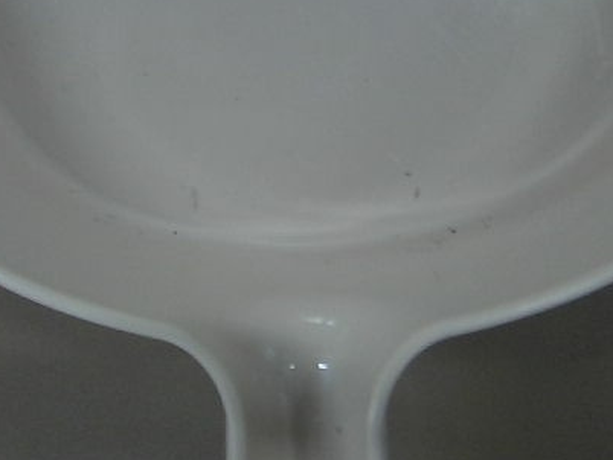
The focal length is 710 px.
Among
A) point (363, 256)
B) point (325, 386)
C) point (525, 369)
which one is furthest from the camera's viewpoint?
point (525, 369)

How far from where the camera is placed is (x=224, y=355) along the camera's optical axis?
0.494 feet

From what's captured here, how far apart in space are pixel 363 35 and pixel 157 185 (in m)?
0.071

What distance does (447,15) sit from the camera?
0.640 ft

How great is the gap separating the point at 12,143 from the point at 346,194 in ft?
0.308

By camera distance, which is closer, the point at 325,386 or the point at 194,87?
the point at 325,386

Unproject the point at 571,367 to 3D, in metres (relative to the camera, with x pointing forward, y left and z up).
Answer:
(0.224, -0.080, -0.042)

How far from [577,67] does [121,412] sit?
179 millimetres

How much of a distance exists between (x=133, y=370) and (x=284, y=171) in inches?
3.65

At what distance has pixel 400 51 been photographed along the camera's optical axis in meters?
0.196

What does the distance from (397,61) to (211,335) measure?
0.306 ft

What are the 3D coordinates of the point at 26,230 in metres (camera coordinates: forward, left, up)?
(0.170, 0.069, 0.000)

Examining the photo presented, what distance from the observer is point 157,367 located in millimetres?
237

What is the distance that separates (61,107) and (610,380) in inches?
7.18

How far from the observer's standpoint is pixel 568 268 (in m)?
0.159

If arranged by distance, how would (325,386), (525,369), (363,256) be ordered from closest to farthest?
1. (325,386)
2. (363,256)
3. (525,369)

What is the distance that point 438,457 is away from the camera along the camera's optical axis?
23.4cm

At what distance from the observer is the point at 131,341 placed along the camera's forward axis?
9.30 inches

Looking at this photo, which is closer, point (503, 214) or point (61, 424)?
point (503, 214)

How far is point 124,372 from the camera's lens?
0.784 ft

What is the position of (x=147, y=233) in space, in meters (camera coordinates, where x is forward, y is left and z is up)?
(0.188, 0.043, -0.001)

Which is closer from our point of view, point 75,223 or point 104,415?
point 75,223

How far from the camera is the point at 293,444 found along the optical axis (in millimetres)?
151
